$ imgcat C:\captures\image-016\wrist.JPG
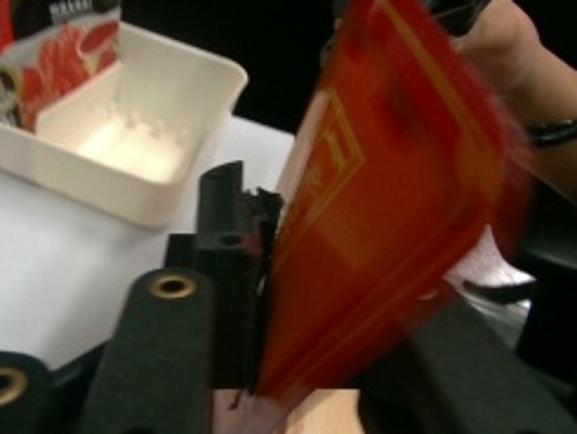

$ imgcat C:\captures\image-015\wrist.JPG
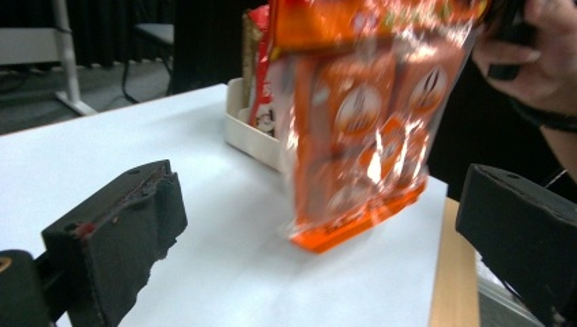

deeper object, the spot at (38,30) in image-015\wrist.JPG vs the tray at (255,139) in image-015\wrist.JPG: the spot at (38,30) in image-015\wrist.JPG
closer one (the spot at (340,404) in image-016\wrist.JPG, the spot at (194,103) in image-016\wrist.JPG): the spot at (340,404) in image-016\wrist.JPG
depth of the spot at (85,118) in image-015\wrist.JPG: 42.0 cm
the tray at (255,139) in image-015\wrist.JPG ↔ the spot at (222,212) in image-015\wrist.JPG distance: 12.1 cm
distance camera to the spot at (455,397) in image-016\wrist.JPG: 5.7 cm
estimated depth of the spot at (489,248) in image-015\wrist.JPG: 7.3 cm
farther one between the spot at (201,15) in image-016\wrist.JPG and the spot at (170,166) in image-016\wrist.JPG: the spot at (201,15) in image-016\wrist.JPG
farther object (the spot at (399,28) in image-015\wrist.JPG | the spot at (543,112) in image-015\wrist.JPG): the spot at (543,112) in image-015\wrist.JPG
